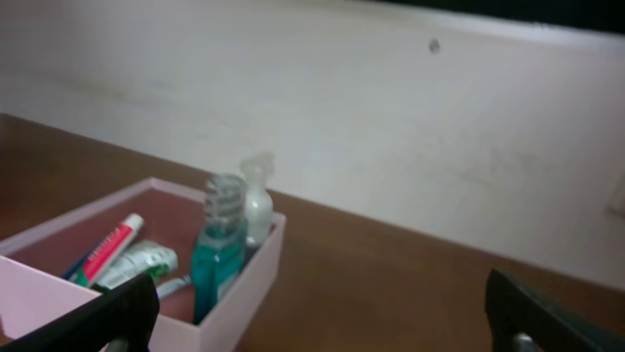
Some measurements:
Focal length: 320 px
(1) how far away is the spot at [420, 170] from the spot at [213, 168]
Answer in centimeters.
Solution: 44.6 centimeters
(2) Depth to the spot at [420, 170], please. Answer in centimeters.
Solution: 59.5 centimeters
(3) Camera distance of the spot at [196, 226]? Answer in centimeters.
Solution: 42.0 centimeters
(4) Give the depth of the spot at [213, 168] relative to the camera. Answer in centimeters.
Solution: 72.3 centimeters
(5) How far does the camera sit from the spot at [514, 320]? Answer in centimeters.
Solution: 7.6 centimeters
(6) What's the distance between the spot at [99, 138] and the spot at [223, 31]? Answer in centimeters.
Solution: 44.1 centimeters
